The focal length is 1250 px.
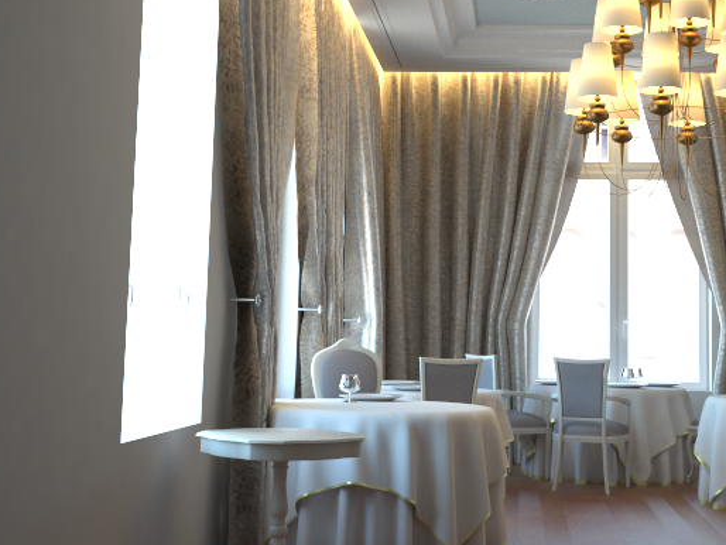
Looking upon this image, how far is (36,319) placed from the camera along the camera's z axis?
446 centimetres

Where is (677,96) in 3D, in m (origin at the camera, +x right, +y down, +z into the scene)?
(2.06, -1.15, 8.09)

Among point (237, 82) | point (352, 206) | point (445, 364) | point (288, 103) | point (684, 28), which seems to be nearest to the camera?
point (237, 82)

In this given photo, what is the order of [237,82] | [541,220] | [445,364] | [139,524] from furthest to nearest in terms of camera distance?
[541,220], [445,364], [237,82], [139,524]

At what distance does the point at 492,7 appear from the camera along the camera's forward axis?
11.5 meters

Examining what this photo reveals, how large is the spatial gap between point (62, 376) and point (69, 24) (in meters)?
1.31

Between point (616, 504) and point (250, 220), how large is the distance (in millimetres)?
4227

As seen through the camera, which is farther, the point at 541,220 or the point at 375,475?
the point at 541,220

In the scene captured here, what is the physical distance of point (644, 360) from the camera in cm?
1950

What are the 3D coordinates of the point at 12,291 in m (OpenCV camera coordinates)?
(-1.17, 0.06, 4.24)

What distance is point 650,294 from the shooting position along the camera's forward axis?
19.5m

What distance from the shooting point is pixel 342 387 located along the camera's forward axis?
782cm

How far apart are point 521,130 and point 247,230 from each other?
6628 millimetres

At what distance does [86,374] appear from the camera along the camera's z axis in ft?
16.4

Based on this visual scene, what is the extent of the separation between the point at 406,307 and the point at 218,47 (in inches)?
264

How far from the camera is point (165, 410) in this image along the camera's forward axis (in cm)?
684

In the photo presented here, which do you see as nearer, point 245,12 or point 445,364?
point 245,12

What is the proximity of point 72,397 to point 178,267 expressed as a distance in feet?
6.83

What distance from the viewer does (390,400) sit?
8.07 metres

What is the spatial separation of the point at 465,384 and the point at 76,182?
4753 mm

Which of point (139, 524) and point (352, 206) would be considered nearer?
point (139, 524)

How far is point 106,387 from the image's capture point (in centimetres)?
525

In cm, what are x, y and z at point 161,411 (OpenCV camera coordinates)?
(-108, 74, 684)
